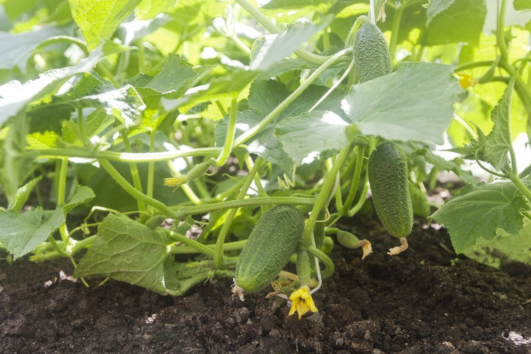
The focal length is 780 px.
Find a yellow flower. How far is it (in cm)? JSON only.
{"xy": [301, 301], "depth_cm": 70.0}
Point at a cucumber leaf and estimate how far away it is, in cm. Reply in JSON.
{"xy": [405, 103], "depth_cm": 63.5}
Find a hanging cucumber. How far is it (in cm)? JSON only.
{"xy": [391, 190], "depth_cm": 73.8}
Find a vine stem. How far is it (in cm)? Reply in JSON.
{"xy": [122, 155], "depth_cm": 67.5}
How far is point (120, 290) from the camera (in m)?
0.847
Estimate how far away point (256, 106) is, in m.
0.781
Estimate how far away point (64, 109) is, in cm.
67.8
